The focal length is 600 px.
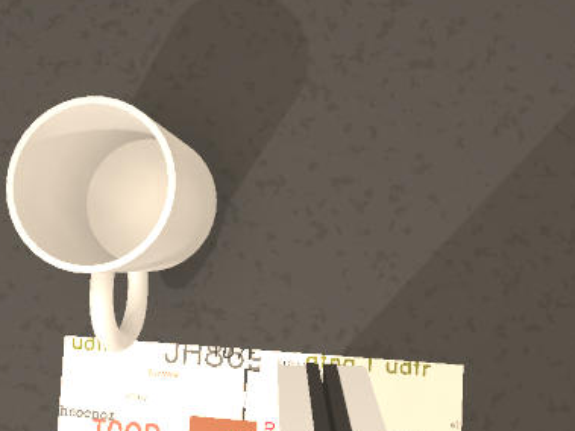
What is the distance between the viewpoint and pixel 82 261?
26.9 centimetres

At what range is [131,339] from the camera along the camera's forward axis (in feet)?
0.918

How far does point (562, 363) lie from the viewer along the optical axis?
0.299 m

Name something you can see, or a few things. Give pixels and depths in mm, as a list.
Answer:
- mug [109,202]: 325 mm

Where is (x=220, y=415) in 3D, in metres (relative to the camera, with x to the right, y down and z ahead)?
(-0.035, 0.104, 0.313)

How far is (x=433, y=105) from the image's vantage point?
0.316 metres

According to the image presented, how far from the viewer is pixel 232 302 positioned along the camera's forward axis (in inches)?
12.51

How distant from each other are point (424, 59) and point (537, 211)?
96 millimetres

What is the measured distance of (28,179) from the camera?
10.47 inches

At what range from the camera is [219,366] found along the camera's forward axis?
1.035ft

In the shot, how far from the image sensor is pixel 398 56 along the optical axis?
32.0 centimetres

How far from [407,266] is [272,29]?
14.5 cm

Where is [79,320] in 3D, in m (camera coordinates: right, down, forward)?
(-0.113, 0.058, 0.326)
